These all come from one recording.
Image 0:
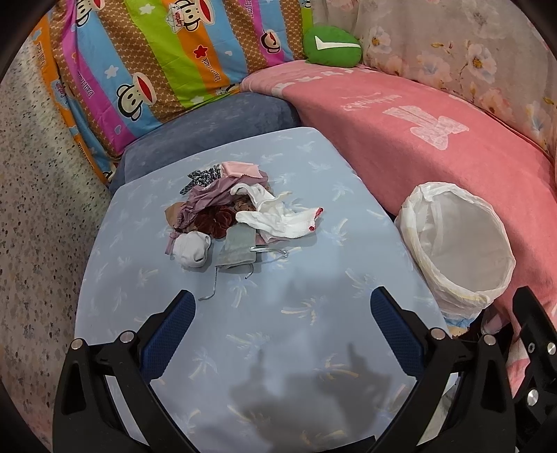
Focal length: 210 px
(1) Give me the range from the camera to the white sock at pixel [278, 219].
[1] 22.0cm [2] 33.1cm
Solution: 2
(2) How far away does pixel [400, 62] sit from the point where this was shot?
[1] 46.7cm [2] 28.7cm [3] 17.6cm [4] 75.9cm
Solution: 4
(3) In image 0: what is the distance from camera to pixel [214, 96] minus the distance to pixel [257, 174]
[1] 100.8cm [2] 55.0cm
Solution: 2
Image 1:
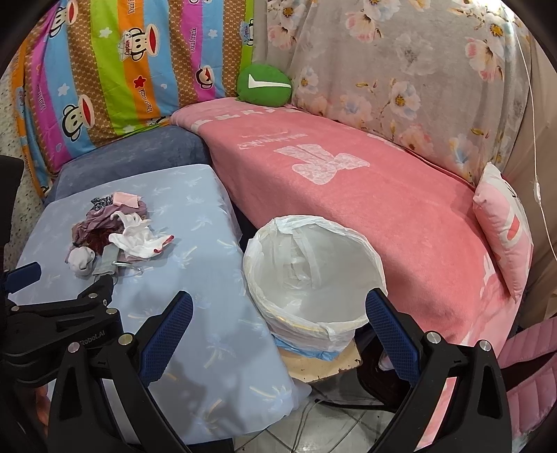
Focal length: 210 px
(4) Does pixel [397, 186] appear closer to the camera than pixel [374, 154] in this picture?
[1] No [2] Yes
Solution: 2
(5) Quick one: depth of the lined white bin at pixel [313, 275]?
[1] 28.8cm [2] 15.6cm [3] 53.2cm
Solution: 3
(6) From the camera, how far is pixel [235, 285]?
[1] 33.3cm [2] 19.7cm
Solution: 1
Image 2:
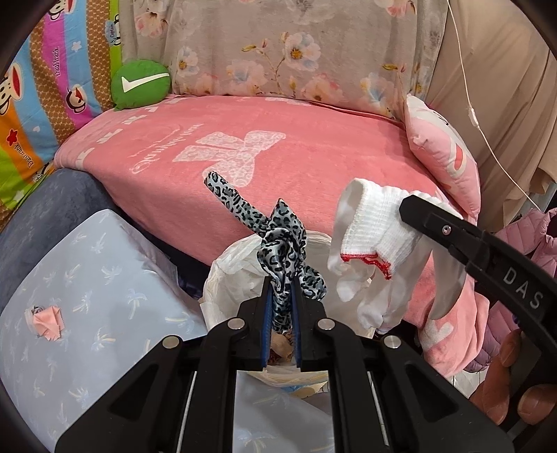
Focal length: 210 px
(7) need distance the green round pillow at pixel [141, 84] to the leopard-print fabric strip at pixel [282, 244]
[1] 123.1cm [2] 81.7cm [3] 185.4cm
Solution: 1
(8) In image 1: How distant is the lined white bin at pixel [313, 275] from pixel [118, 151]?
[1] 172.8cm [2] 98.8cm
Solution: 2
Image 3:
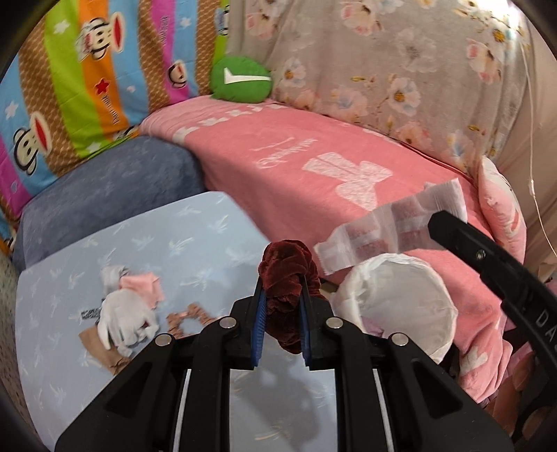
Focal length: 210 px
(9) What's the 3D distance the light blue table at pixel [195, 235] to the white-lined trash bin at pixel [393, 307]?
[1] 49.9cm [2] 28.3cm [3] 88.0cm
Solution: 1
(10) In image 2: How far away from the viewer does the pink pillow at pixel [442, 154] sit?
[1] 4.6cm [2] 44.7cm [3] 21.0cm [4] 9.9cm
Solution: 2
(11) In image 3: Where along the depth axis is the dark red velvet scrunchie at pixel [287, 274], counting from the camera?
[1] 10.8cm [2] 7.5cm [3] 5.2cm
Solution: 1
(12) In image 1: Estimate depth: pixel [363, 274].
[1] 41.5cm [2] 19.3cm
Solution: 1
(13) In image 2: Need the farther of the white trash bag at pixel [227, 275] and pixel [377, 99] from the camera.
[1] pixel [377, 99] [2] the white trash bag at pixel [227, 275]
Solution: 1
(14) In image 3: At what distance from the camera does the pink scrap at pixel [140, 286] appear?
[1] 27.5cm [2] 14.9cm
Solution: 1
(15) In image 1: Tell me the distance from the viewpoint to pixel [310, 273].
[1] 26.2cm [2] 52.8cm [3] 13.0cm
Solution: 2
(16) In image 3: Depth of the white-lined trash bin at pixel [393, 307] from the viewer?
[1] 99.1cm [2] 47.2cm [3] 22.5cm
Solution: 2
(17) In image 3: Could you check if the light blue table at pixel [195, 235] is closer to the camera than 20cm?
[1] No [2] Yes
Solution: 1
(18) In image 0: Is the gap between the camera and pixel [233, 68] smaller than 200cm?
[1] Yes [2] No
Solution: 1
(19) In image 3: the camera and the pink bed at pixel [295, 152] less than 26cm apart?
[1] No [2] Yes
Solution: 1
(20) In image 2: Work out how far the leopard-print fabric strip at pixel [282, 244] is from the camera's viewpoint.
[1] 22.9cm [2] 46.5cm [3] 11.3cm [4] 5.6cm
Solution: 3
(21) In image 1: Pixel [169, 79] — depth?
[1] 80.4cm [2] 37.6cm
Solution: 1
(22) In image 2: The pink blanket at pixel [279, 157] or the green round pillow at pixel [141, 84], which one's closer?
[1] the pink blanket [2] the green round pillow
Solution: 1
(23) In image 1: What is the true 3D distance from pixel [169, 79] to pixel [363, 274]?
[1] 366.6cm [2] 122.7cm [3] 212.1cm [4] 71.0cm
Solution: 2
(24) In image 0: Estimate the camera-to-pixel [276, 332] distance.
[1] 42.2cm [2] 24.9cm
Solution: 2
